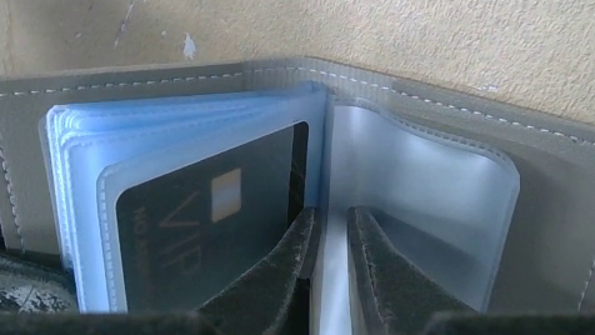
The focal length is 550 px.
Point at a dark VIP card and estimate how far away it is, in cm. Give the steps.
Position in the image: (206, 218)
Opposite edges: (121, 264), (303, 193)
Span in pixels = sqrt((303 - 121)^2 + (264 - 193)^2) = 195 px
True span ≈ 5.0 cm
Distance = focal length * true span / span in pixels = 550 * 5.0 / 195 = 14.1 cm
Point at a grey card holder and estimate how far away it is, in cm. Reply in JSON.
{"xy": [401, 121], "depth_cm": 13.5}
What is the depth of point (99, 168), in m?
0.110
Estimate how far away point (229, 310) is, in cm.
7.8
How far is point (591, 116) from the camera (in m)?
0.114
